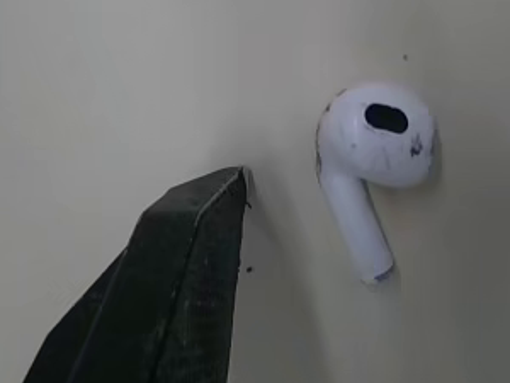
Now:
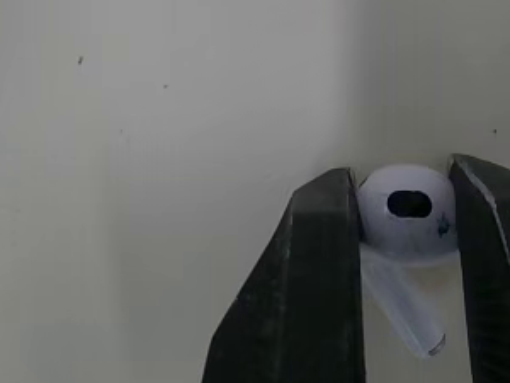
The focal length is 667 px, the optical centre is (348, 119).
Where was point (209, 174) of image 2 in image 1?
[130, 162]
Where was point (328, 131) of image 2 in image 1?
[240, 103]
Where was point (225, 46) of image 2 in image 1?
[126, 32]
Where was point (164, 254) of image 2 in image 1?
[98, 250]
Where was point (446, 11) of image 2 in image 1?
out of view
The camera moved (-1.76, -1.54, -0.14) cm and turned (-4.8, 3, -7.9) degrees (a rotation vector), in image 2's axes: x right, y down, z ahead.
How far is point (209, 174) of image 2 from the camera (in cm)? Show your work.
Match in image 1: (130, 162)
Lens distortion: small
Without the rotation = (130, 162) rotated by (4.8, -3, 7.9) degrees = (91, 73)
Shift in x = 91 − 209 = -118 px
Pixels from centre = 91 − 348 = -257 px
Depth = (focal length × move right − pixels from centre × move ahead) ÷ shift = (667 × (-1.76) − (-257) × (-0.14)) ÷ (-118) = (-1173.92 − 35.98) ÷ (-118) = -1209.9 ÷ (-118) = 10.3 cm
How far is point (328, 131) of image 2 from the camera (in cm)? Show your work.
Match in image 1: (240, 103)
Lens distortion: small
Without the rotation = (240, 103) rotated by (4.8, -3, 7.9) degrees = (210, 29)
Shift in x = 210 − 328 = -118 px
Pixels from centre = 210 − 348 = -138 px
Depth = (focal length × move right − pixels from centre × move ahead) ÷ shift = (667 × (-1.76) − (-138) × (-0.14)) ÷ (-118) = (-1173.92 − 19.32) ÷ (-118) = -1193.24 ÷ (-118) = 10.1 cm
